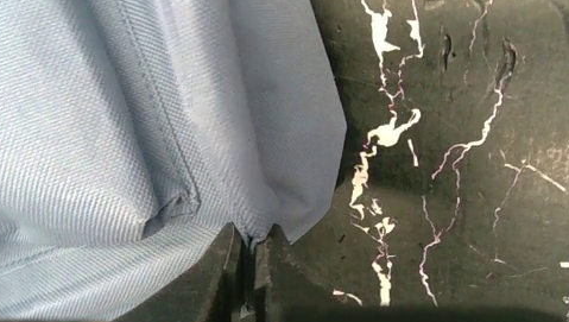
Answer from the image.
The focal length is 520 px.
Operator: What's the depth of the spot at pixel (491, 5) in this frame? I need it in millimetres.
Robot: 184 millimeters.
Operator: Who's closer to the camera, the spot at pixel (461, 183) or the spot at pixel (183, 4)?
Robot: The spot at pixel (183, 4).
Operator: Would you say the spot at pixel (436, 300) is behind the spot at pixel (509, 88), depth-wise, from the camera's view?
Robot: Yes.
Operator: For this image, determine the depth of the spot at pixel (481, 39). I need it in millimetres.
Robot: 188 millimeters.
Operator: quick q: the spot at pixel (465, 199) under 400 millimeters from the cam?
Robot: Yes.
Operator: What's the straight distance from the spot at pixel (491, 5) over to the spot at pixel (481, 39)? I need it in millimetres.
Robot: 12 millimeters.
